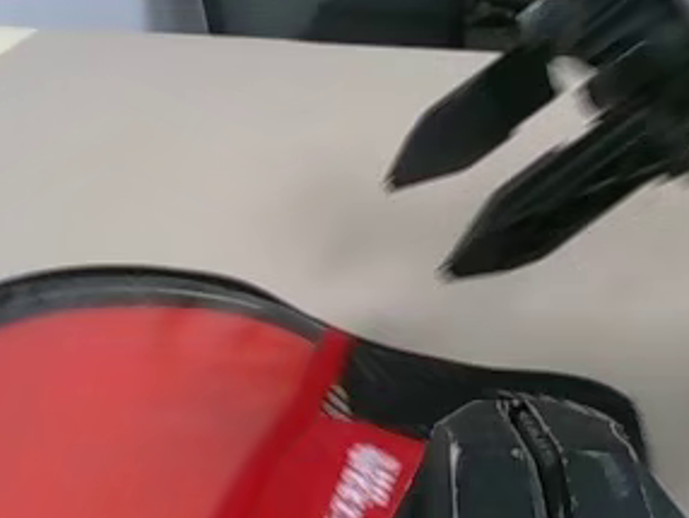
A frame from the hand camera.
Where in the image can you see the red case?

(99, 468)

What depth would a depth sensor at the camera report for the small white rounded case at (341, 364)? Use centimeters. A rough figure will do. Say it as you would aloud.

no small white rounded case in this image

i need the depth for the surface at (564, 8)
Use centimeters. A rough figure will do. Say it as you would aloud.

thirty centimetres

